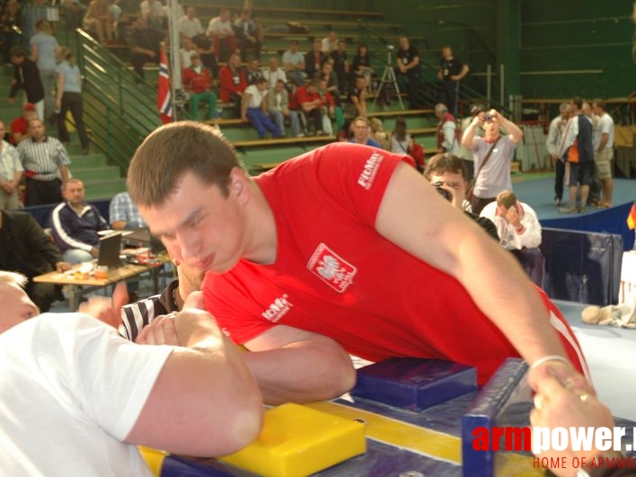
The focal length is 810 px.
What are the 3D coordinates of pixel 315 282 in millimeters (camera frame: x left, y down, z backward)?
(6, 122, -2237)

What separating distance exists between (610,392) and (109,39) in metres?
13.8

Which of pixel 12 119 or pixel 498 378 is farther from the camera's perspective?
pixel 12 119

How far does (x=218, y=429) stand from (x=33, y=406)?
14.1 inches

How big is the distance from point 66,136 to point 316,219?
13386 mm

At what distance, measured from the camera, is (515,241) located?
8.20 meters

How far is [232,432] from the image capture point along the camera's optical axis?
161 centimetres

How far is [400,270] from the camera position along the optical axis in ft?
7.24

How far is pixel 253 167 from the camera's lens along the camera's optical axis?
15906 mm

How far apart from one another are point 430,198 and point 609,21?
21.9m

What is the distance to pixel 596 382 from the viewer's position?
6246 mm

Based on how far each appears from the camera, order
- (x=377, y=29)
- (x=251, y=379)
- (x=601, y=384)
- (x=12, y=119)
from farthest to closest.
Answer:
(x=377, y=29), (x=12, y=119), (x=601, y=384), (x=251, y=379)

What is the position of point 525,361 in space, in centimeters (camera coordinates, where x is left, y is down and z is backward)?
(-48, 29, -186)

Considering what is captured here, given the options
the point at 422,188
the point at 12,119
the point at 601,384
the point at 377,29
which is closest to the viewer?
the point at 422,188

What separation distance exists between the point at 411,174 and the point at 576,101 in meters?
14.1

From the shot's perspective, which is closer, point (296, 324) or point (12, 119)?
point (296, 324)

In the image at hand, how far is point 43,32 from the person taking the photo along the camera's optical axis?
14247mm

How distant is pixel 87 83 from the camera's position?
50.4 feet

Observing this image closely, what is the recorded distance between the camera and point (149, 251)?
30.9 ft

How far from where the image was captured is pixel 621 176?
19737mm

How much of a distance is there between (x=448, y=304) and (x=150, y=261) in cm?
715

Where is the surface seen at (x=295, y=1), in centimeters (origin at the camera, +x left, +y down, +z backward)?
(66, -717, -2436)
